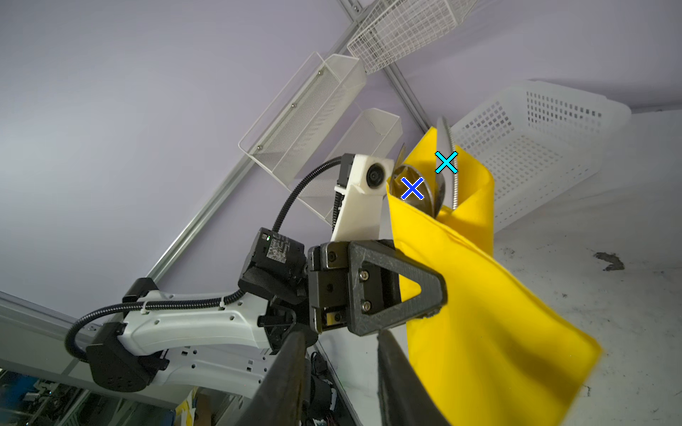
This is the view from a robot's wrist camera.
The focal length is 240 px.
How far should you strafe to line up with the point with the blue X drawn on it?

0.055 m to the right

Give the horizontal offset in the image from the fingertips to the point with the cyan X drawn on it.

0.070 m to the right

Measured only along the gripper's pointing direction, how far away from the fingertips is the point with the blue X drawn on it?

Approximately 0.092 m

